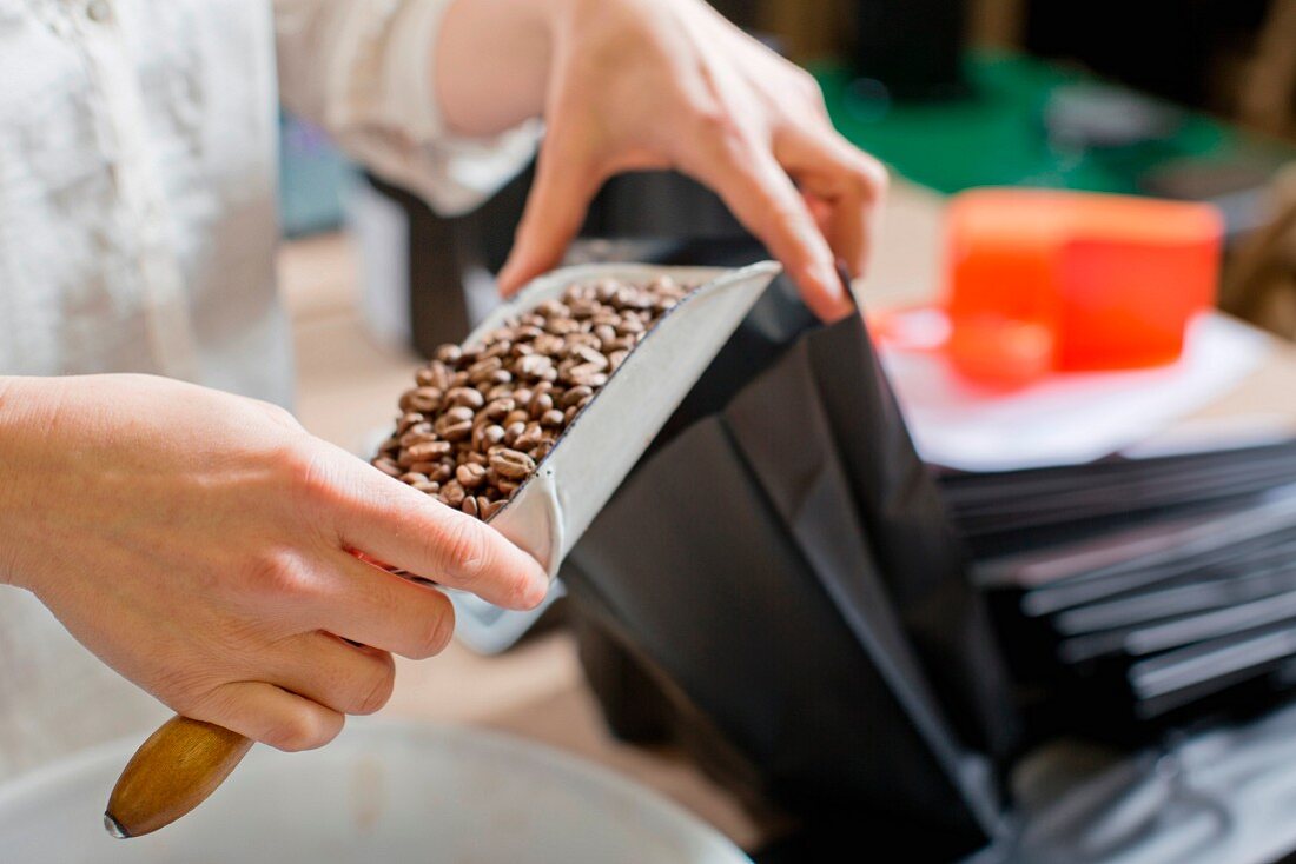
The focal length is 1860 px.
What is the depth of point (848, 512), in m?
0.791
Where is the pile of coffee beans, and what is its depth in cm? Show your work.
Location: (516, 391)
Opposite edges: (402, 479), (669, 278)
Span in pixels = sqrt((669 - 402)^2 + (479 - 278)^2) = 334 px
True span ≈ 13.2 cm
Depth = focal length * true span / span in pixels = 1860 * 13.2 / 334 = 73.5 cm
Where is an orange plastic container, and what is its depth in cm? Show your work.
Location: (1075, 281)
Opposite edges: (947, 294), (1217, 263)
Span in pixels = sqrt((1217 - 947)^2 + (294 - 263)^2) = 272 px
True span ≈ 19.1 cm
Depth = focal length * true span / span in pixels = 1860 * 19.1 / 272 = 130.6 cm
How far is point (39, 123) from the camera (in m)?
0.835
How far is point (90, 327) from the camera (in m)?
0.881
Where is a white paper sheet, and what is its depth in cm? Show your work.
Location: (1065, 403)
Opposite edges: (910, 426), (1264, 357)
Span in pixels = sqrt((1264 - 910)^2 + (426 - 357)^2) = 361 px
True span ≈ 24.8 cm
Depth = focal length * true span / span in pixels = 1860 * 24.8 / 361 = 127.8 cm
